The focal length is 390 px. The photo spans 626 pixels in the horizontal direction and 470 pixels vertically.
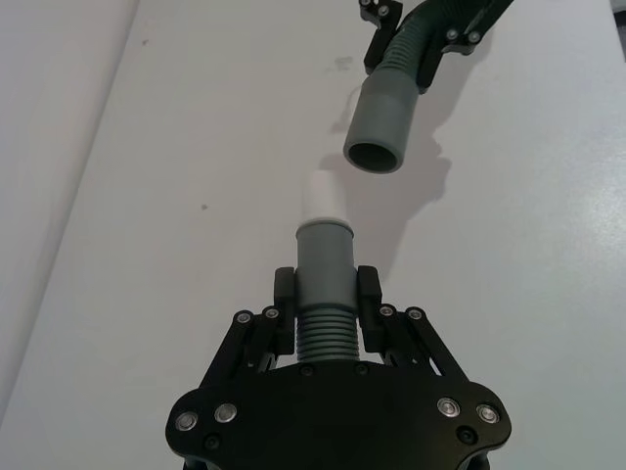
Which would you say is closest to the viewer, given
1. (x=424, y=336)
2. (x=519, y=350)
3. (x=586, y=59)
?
(x=424, y=336)

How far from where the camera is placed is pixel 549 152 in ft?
0.90

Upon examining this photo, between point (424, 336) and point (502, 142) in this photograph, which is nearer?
point (424, 336)

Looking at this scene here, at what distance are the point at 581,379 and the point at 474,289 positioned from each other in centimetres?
7.0

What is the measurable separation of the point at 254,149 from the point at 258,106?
0.05 meters

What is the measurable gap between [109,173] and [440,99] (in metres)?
0.30

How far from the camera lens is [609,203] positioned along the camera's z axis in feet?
0.81

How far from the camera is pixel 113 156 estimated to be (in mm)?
366

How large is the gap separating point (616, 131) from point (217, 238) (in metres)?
0.30

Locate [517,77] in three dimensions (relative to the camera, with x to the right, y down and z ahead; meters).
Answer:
(0.170, -0.131, 0.315)

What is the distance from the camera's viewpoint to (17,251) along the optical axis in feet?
1.08

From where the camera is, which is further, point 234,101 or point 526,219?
point 234,101

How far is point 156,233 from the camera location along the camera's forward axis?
0.31 meters

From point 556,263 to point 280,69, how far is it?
0.976ft

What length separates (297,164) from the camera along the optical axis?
1.035 ft

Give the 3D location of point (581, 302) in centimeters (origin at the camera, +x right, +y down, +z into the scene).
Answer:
(15.8, 3.8, 22.3)

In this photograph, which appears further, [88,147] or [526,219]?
[88,147]

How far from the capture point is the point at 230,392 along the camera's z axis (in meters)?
0.10

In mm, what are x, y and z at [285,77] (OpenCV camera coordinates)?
(-26, -155, 374)

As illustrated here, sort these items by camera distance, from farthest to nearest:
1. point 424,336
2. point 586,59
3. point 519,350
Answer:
point 586,59 > point 519,350 > point 424,336

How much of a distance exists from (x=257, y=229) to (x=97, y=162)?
19.3cm

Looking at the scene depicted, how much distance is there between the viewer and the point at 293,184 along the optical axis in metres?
0.30

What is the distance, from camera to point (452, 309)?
0.771ft
